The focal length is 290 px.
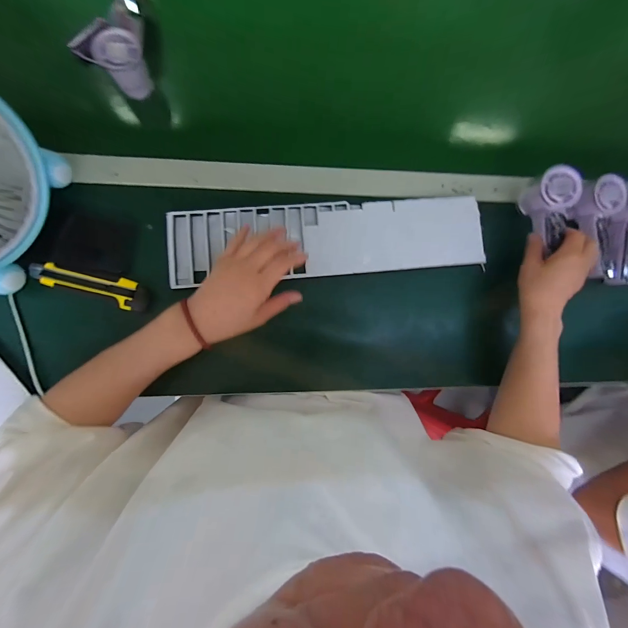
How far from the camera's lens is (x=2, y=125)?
304mm

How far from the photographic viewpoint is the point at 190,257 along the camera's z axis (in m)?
0.411

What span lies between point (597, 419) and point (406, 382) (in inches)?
18.20

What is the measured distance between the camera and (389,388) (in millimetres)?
457

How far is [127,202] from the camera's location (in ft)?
1.348

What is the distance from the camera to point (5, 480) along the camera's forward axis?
252mm

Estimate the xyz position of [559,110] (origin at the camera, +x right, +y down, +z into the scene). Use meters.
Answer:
(0.741, -0.616, 0.875)

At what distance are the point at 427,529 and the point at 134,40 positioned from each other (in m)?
0.651

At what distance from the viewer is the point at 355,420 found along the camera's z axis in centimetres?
36.2

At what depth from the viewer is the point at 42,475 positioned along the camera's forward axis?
0.255 metres

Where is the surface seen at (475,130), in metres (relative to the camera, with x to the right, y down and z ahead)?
(0.603, -0.685, 1.082)

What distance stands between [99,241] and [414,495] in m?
0.520

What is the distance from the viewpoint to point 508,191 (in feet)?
1.527

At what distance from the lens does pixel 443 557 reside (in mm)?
208

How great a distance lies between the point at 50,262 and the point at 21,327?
0.305ft

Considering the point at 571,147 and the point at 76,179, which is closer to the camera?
the point at 76,179

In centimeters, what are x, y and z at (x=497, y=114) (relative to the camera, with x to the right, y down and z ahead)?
(64.3, -69.9, 101.3)

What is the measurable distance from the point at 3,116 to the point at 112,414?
0.336 m

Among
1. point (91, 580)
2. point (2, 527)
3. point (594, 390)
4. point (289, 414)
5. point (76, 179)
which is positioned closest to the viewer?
point (91, 580)

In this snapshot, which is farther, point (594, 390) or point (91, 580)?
point (594, 390)

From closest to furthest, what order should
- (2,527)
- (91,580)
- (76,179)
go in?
1. (91,580)
2. (2,527)
3. (76,179)

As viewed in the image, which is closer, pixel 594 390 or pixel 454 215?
pixel 454 215

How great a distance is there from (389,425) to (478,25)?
126.0 centimetres
